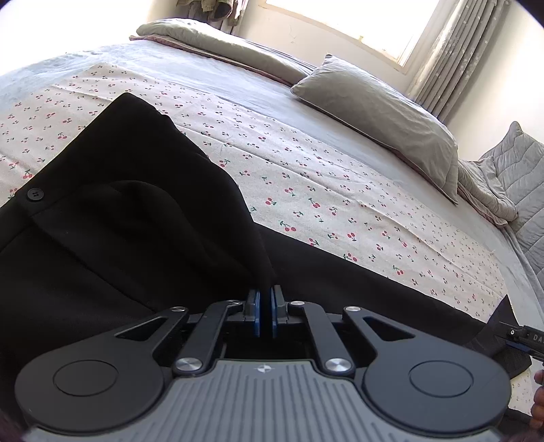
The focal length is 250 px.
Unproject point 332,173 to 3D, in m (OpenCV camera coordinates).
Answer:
(0.110, -0.096, 0.395)

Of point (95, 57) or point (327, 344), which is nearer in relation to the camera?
point (327, 344)

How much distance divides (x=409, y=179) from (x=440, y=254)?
0.295m

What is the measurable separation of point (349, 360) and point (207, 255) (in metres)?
0.125

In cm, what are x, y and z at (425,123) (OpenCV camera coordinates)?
(55.2, -37.5, 68.0)

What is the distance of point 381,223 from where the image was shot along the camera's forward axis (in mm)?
347

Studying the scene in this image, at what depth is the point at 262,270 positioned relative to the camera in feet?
0.523

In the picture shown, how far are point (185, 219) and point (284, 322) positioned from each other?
0.362 ft

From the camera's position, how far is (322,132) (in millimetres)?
537

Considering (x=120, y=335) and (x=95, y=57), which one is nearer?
(x=120, y=335)

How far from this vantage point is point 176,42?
2.472ft

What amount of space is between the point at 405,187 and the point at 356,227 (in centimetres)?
31.7

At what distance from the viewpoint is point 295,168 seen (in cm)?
35.9

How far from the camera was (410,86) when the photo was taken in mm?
1757

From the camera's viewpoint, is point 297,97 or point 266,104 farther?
point 297,97

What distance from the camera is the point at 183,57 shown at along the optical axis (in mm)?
658

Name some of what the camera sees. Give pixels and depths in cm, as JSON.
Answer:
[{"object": "cherry-print cloth", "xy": [306, 177], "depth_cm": 35.1}]

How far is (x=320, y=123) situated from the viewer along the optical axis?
1.919 ft
